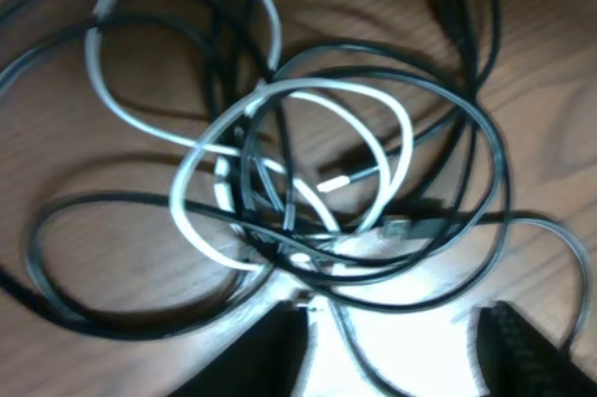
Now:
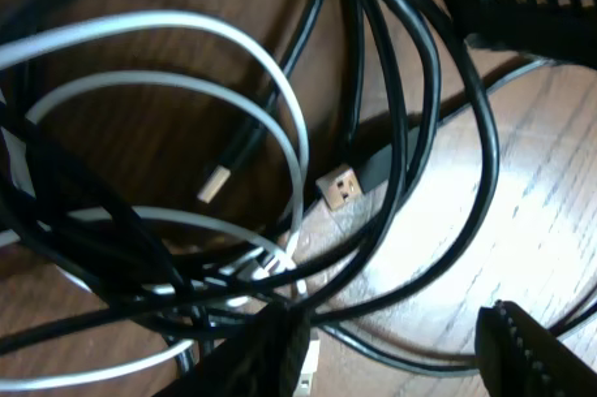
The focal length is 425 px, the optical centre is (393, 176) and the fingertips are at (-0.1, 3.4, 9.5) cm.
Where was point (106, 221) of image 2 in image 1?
[278, 174]
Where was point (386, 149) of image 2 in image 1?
[437, 219]
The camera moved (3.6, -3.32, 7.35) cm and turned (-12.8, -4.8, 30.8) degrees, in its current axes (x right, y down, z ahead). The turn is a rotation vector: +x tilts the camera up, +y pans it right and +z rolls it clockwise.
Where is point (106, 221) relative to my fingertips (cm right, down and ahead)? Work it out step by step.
Match in image 1: (278, 174)
Lens distortion: small
Corrected for the turn = (278, 174) rotated by (12.8, 4.8, -30.8) degrees = (303, 133)
Shift in x = 303 - 106 = 197 px
Pixels from centre = 303 - 393 = -90 px
Depth = (focal length * move right - pixels from centre * move ahead) / shift = (425 * 3.6 - (-90) * 7.35) / 197 = (1530 - (-661.5)) / 197 = 2191.5 / 197 = 11.1 cm
Right of the camera = (x - centre x) * depth / focal length = (106 - 393) * 11.1 / 425 = -7.5 cm
Down from the camera = (y - centre y) * depth / focal length = (221 - 176) * 11.1 / 425 = 1.2 cm
Offset = (right, down, depth) - fingertips = (-7.5, 1.2, 11.1) - (-0.1, 3.4, 9.5) = (-7.4, -2.2, 1.6) cm
Would closing now pinch that exact spot? no
